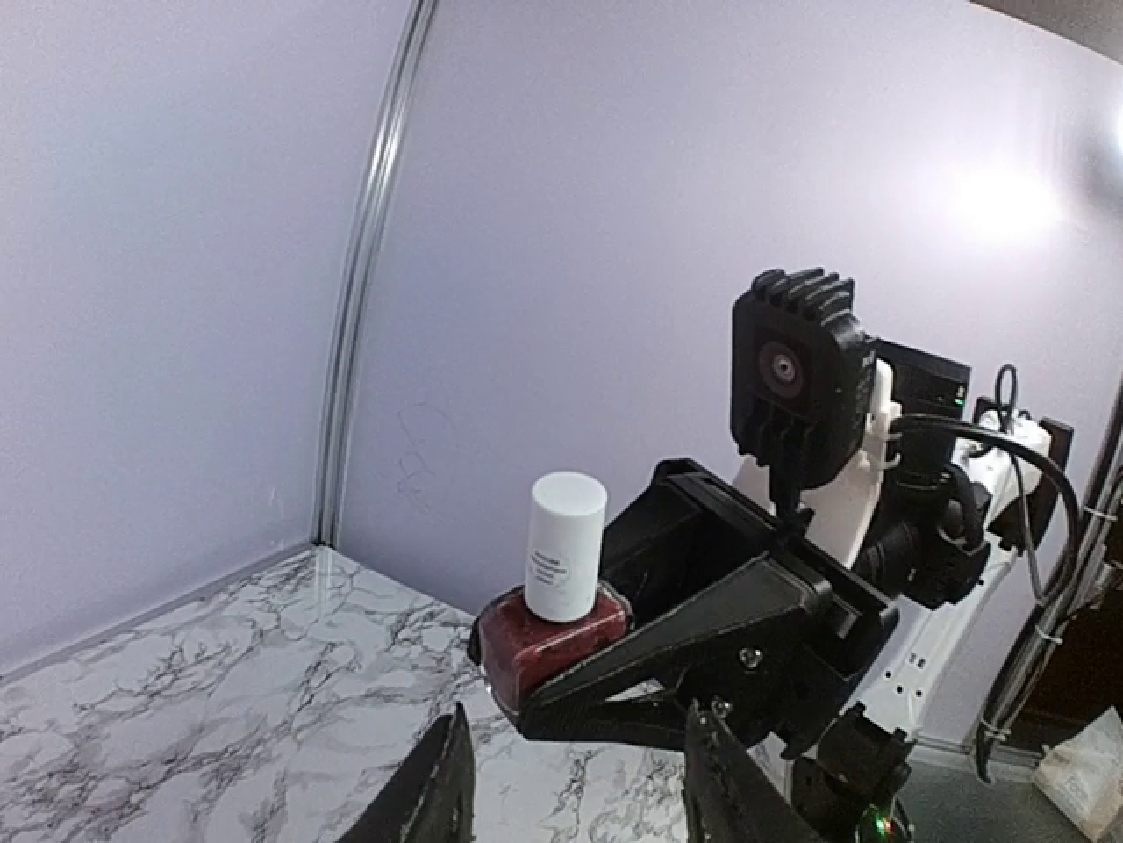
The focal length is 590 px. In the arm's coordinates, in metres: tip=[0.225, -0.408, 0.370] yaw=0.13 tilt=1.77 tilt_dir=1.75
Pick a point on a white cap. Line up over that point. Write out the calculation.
White cap: at (567, 499)
Spot straight below the gripper: below the image
Error right in the image ~ -0.010 m
Error up in the image ~ 0.035 m
Image right, in the arm's axes = (cos(yaw), sin(yaw)) = (cos(0.13), sin(0.13)) = (0.992, 0.130)
Image up, in the arm's axes = (-sin(yaw), cos(yaw)) = (-0.130, 0.992)
Move = error right * image right + error up * image up = -0.010 * (0.992, 0.130) + 0.035 * (-0.130, 0.992) = (-0.014, 0.033) m
Goal = tip + move = (0.225, -0.408) + (-0.014, 0.033) = (0.211, -0.375) m
Distance to move = sqrt((-0.014)**2 + 0.033**2) = 0.036 m
Lined up to begin with (within 0.02 m)? 0.036 >= 0.02, so no
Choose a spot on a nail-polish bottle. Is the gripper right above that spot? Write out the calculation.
Nail-polish bottle: at (548, 624)
Spot straight below the gripper: below the image
Error right in the image ~ -0.007 m
Error up in the image ~ 0.041 m
Image right, in the arm's axes = (cos(yaw), sin(yaw)) = (cos(0.13), sin(0.13)) = (0.992, 0.130)
Image up, in the arm's axes = (-sin(yaw), cos(yaw)) = (-0.130, 0.992)
Move = error right * image right + error up * image up = -0.007 * (0.992, 0.130) + 0.041 * (-0.130, 0.992) = (-0.012, 0.040) m
Goal = tip + move = (0.225, -0.408) + (-0.012, 0.040) = (0.213, -0.368) m
Distance to move = sqrt((-0.012)**2 + 0.040**2) = 0.042 m
Lined up (within 0.02 m)? 0.042 >= 0.02, so no
